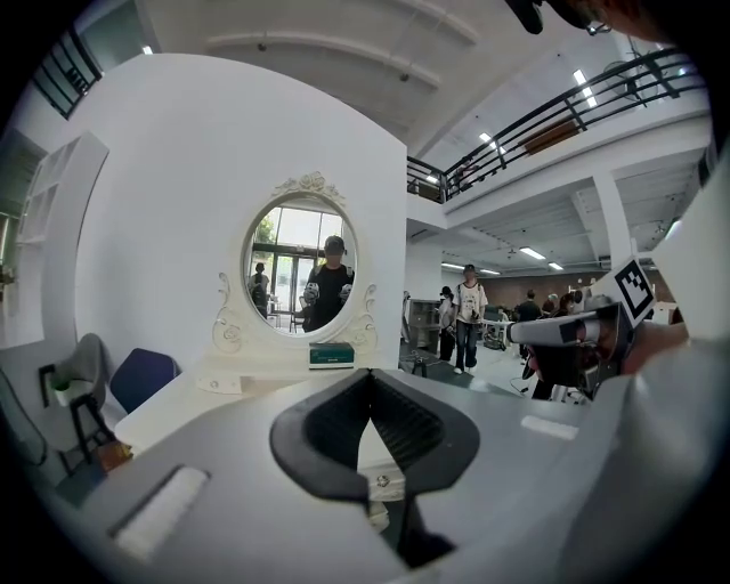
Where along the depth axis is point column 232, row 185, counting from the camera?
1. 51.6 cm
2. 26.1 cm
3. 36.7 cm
1
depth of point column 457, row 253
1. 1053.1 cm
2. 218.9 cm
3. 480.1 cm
3
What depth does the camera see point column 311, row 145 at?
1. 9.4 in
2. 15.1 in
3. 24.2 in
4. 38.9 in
3
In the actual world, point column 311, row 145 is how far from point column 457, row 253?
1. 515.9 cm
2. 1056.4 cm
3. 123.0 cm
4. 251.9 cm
1
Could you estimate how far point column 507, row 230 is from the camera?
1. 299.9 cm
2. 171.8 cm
1
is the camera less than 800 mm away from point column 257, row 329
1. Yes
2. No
1
